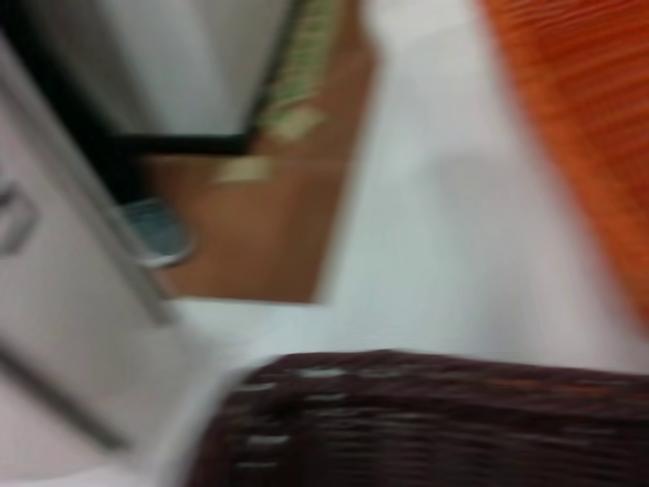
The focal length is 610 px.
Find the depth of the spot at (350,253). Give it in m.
From the viewpoint of this photo, the spot at (350,253) is 0.353 m away.
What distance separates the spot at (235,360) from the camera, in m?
The spot at (235,360) has a depth from the camera of 0.325 m.
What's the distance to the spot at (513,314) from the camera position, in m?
In this image, the depth of the spot at (513,314) is roughly 0.318 m.
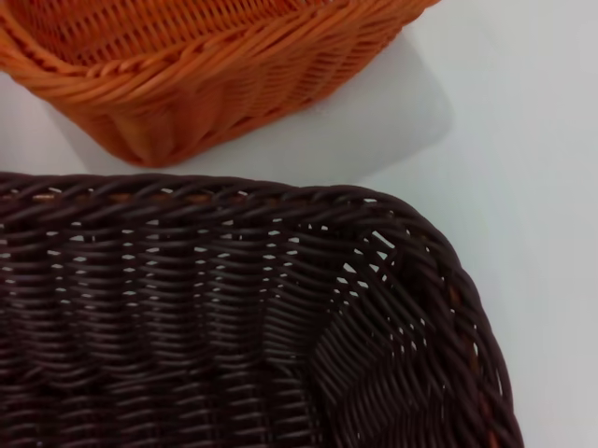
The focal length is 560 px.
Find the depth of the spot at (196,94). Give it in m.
From the viewpoint of this photo, the spot at (196,94) is 0.220 m away.
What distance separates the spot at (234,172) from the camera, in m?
The spot at (234,172) has a depth from the camera of 0.296 m.
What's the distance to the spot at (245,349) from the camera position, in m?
In this image, the depth of the spot at (245,349) is roughly 0.242 m.
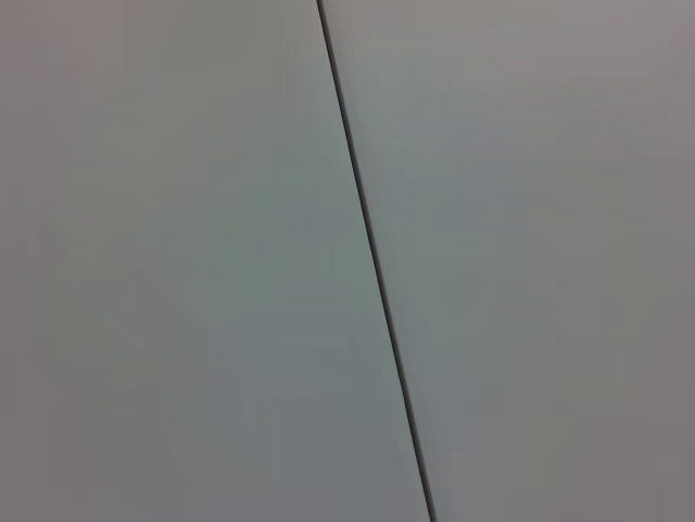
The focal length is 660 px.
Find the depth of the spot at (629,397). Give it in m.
From the viewpoint of this photo, the spot at (629,397) is 0.361 m away.
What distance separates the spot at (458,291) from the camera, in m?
The spot at (458,291) has a depth from the camera of 0.374 m.
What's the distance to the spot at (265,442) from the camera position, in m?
In this image, the depth of the spot at (265,442) is roughly 0.321 m.
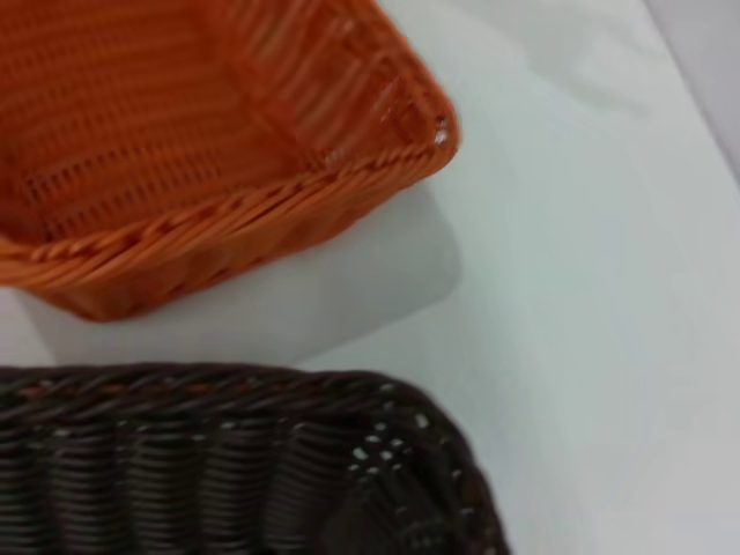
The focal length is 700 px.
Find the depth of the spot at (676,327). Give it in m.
From the viewpoint of this photo, the spot at (676,327) is 0.395 m away.
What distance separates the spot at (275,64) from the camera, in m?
The spot at (275,64) has a depth from the camera of 0.368 m.
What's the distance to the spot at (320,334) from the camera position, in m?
In this image, the depth of the spot at (320,334) is roughly 0.331 m.
